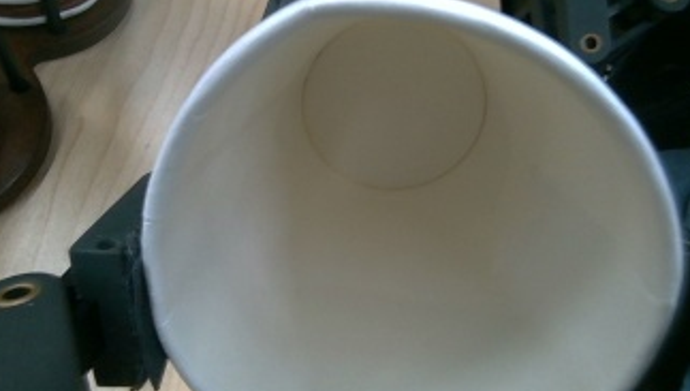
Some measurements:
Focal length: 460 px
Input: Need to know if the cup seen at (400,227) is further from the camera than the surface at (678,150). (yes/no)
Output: no
